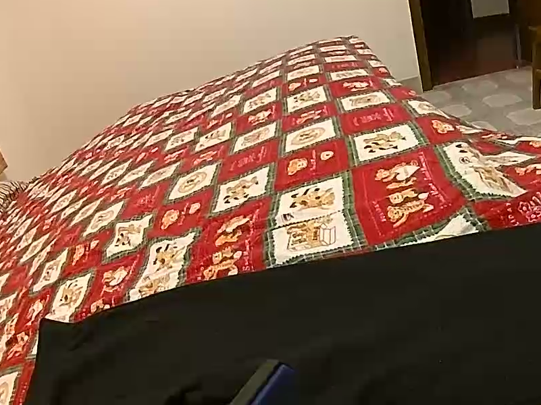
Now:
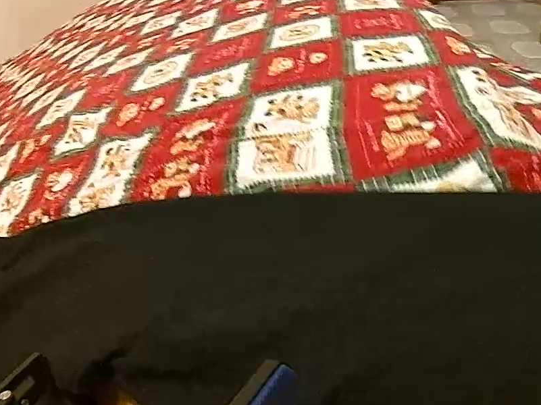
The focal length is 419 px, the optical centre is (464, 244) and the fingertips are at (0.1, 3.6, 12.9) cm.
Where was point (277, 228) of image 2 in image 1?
[312, 287]
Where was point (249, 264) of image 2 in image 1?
[292, 315]
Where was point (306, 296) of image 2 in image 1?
[339, 329]
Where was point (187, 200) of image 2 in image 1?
[234, 276]
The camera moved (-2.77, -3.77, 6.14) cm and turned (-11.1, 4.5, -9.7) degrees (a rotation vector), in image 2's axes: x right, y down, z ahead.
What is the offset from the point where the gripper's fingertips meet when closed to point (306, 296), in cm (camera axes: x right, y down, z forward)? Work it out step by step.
Match in image 1: (339, 329)
Lens distortion: small
Corrected for the turn = (339, 329) rotated by (11.1, -4.5, 9.7) degrees = (299, 223)
Shift in y = 223 - 296 = -73 px
Pixels from centre = 223 - 244 = -21 px
Depth = (focal length * move down - pixels from centre * move ahead) / shift = (419 * (-3.77) - (-21) * 6.14) / (-73) = (-1579.63 - (-128.94)) / (-73) = -1450.69 / (-73) = 19.9 cm
Right of the camera ~ -7.9 cm
Down from the camera ~ 2.6 cm
From the fingertips = (right, down, depth) - fingertips = (-7.9, 2.6, 19.9) - (0.1, 3.6, 12.9) = (-8.0, -1.0, 7.0) cm
Would the fingertips close on that exact spot? no
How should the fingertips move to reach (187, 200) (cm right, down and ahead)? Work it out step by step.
Match in image 1: (234, 276)
Lens distortion: too large to triangulate
Estimated depth ~ 25.2 cm
Right of the camera ~ -20.0 cm
Down from the camera ~ -3.2 cm
From the fingertips = (right, down, depth) - fingertips = (-20.0, -3.2, 25.2) - (0.1, 3.6, 12.9) = (-20.1, -6.8, 12.3) cm
Would the fingertips close on that exact spot? no
